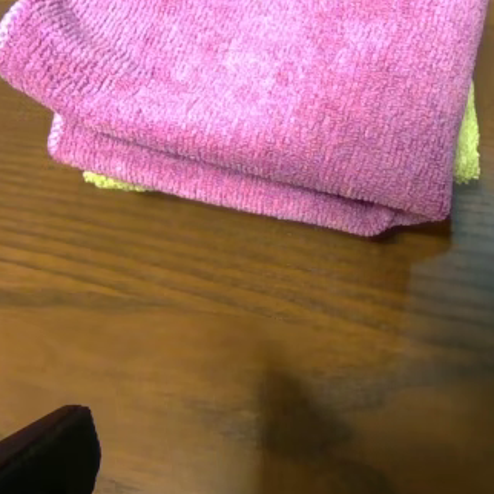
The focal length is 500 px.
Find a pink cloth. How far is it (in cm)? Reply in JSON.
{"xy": [252, 91], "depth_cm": 15.0}
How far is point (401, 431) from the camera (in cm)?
16.9
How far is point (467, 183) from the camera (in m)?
0.213
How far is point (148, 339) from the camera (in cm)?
19.4
